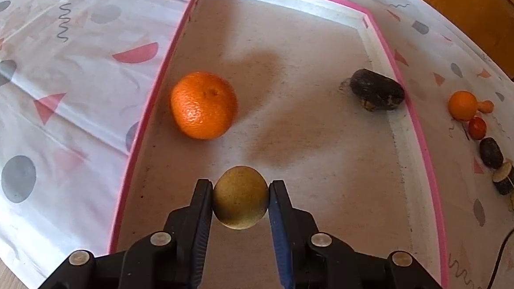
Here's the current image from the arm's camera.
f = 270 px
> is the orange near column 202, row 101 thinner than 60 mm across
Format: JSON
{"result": true}
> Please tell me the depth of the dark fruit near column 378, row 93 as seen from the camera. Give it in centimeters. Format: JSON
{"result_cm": 18.4}
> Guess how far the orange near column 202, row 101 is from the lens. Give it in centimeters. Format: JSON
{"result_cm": 13.9}
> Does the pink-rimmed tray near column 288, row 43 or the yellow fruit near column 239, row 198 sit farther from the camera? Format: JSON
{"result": "pink-rimmed tray"}
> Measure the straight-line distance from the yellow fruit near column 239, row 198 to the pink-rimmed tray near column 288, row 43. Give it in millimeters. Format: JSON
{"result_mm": 173}
